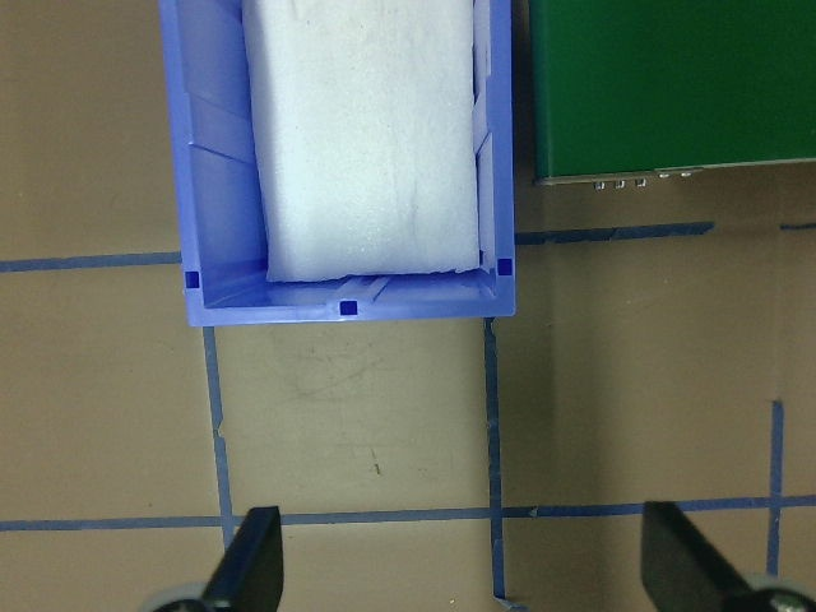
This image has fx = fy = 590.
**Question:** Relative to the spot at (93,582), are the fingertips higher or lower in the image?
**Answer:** Higher

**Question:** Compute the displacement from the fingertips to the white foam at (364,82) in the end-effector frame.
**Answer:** Left: 0.050 meters, up: 0.193 meters, forward: 0.304 meters

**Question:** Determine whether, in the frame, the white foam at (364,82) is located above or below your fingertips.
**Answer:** Above

